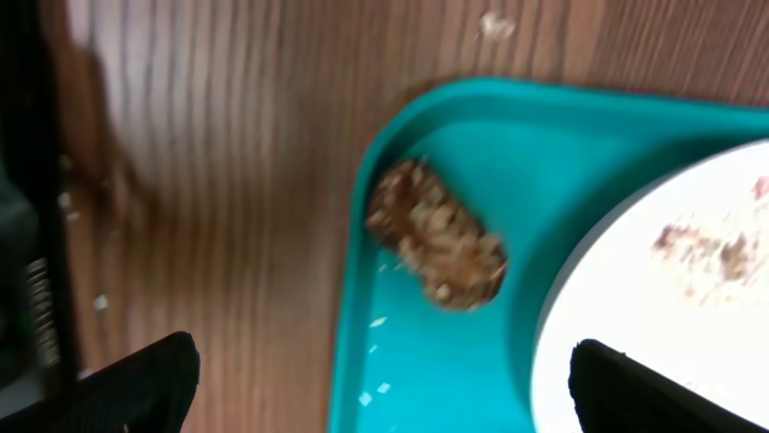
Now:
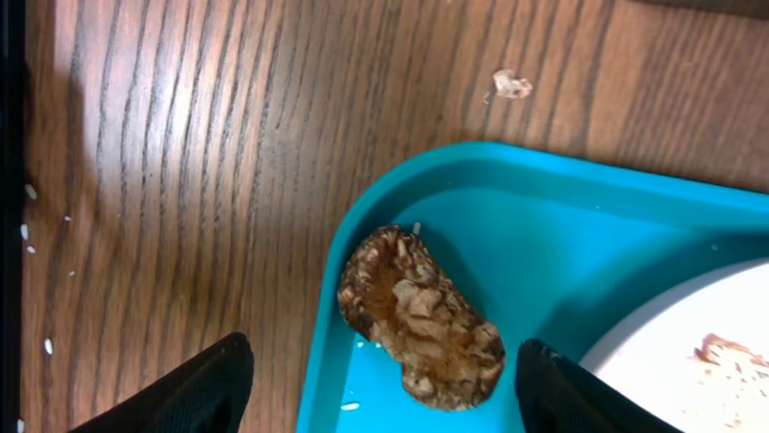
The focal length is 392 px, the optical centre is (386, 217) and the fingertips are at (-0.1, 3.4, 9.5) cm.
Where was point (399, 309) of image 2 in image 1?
[419, 227]
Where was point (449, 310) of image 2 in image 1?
[460, 225]
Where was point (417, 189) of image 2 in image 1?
[422, 125]
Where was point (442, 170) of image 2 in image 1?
[442, 106]
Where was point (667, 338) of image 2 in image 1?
[631, 235]
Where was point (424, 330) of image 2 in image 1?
[441, 242]
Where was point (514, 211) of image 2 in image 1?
[505, 137]
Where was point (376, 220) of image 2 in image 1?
[391, 155]
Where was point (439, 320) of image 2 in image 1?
[452, 233]
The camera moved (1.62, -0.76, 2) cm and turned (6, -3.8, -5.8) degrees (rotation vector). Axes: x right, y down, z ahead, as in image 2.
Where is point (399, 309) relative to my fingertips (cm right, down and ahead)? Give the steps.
In image 1: (419, 227)
Lens distortion: small
Corrected for the turn = (419, 227) rotated by (-6, 3.8, 5.8) degrees = (442, 273)
Shift in x = 442 - 399 = 43 px
Pixels from centre = 442 - 386 = 56 px
Depth = (focal length * move right - pixels from centre * move ahead) / shift = (392 * 1.62 - 56 * 2) / 43 = (635.04 - 112) / 43 = 523.04 / 43 = 12.2 cm
Right of the camera = (x - centre x) * depth / focal length = (399 - 386) * 12.2 / 392 = 0.4 cm
Down from the camera = (y - centre y) * depth / focal length = (309 - 217) * 12.2 / 392 = 2.9 cm
From the fingertips = (right, down, depth) - fingertips = (0.4, 2.9, 12.2) - (-0.1, 3.4, 9.5) = (0.5, -0.5, 2.7) cm
Between the fingers? no
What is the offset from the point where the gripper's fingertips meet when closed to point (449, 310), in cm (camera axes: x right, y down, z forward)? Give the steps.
In image 1: (460, 225)
Lens distortion: small
Corrected for the turn = (460, 225) rotated by (-6, 3.8, 5.8) degrees = (485, 276)
Shift in x = 485 - 449 = 36 px
Pixels from centre = 485 - 386 = 99 px
Depth = (focal length * move right - pixels from centre * move ahead) / shift = (392 * 1.62 - 99 * 2) / 36 = (635.04 - 198) / 36 = 437.04 / 36 = 12.1 cm
Right of the camera = (x - centre x) * depth / focal length = (449 - 386) * 12.1 / 392 = 1.9 cm
Down from the camera = (y - centre y) * depth / focal length = (310 - 217) * 12.1 / 392 = 2.9 cm
From the fingertips = (right, down, depth) - fingertips = (1.9, 2.9, 12.1) - (-0.1, 3.4, 9.5) = (2.0, -0.5, 2.6) cm
Between the fingers? no
